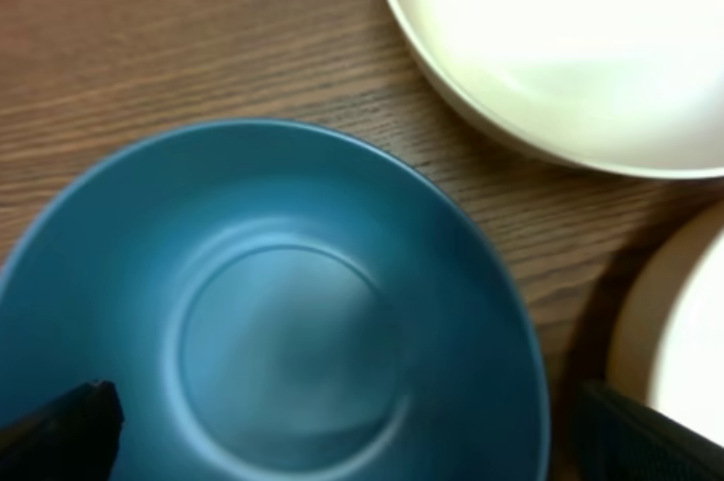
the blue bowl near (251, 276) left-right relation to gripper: left
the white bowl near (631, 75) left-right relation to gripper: right
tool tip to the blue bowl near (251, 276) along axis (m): 0.101
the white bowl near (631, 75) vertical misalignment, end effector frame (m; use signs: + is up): 0.052
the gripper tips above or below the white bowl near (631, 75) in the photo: below
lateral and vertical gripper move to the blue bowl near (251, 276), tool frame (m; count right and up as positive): -0.036, -0.027
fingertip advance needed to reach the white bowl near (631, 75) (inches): 4.8
